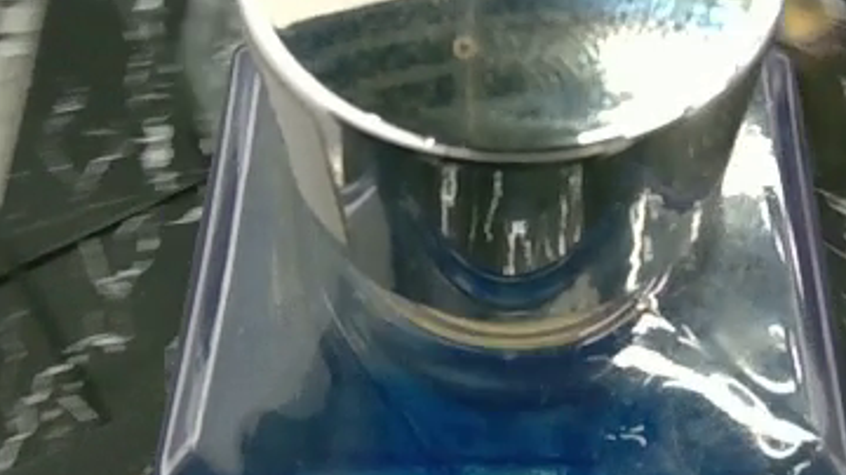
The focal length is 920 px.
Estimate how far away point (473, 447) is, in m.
0.071
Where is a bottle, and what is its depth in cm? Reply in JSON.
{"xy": [497, 438], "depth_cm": 7.1}
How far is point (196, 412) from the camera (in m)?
0.074
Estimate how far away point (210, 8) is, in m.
0.359
